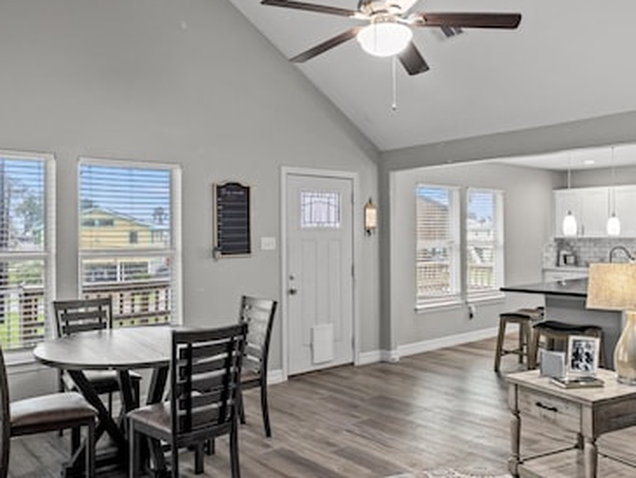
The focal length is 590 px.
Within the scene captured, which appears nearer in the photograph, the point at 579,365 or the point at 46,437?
the point at 579,365

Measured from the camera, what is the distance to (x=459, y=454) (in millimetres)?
3876

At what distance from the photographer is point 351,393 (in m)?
5.39

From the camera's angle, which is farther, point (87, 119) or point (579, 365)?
point (87, 119)

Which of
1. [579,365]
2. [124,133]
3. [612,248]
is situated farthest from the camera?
[612,248]

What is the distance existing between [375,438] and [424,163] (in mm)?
3077

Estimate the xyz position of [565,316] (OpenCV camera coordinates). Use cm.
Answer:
(256, 80, 607)

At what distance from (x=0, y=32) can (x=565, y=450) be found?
4.64 m

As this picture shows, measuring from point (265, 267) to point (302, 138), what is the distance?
4.52ft

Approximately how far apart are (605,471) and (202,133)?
397cm

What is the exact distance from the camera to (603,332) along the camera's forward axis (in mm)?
5719

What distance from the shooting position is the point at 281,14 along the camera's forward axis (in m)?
5.26

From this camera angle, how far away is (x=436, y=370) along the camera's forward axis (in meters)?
6.23

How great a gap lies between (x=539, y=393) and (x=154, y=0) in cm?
420

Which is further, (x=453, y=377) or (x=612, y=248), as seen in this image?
(x=612, y=248)

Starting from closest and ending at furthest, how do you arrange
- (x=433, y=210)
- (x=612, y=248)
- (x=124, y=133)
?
(x=124, y=133), (x=433, y=210), (x=612, y=248)

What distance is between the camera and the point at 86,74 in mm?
4536

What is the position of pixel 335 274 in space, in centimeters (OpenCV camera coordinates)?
(19, 38, 629)

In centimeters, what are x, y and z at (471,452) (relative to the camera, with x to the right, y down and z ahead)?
(102, 142, 390)

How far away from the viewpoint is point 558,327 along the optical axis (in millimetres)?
5799

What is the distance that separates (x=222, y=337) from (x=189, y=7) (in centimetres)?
333

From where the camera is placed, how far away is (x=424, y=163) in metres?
6.19

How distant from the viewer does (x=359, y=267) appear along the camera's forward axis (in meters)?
6.50
